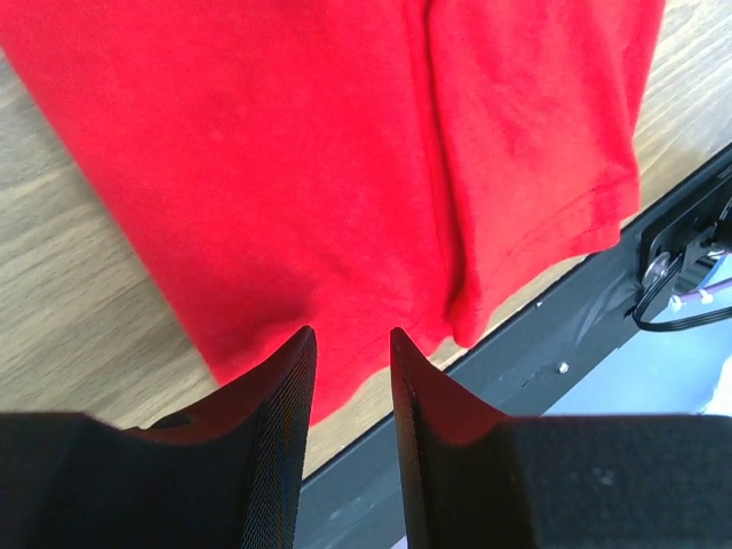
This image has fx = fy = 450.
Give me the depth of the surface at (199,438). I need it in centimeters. ~5.8 cm
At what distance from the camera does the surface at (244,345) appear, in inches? ~6.1 in
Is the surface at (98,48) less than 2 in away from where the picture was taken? No
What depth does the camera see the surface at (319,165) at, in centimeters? ~14.0 cm
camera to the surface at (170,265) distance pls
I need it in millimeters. ~129 mm
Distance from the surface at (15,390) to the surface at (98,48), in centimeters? ~9.5 cm
